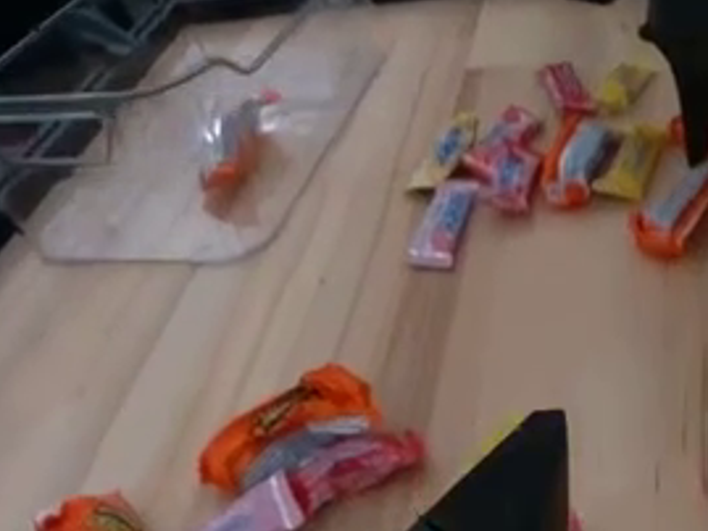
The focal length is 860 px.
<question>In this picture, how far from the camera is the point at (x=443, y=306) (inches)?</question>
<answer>15.5 in</answer>
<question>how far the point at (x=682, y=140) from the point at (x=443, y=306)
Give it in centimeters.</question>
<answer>16.1 cm</answer>
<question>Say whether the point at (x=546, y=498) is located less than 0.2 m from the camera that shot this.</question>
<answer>yes</answer>
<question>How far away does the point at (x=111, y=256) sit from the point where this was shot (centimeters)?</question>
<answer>49.6 cm</answer>
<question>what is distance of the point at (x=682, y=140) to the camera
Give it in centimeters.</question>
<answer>42.9 cm</answer>
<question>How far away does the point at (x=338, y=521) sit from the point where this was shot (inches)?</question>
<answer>12.6 in</answer>
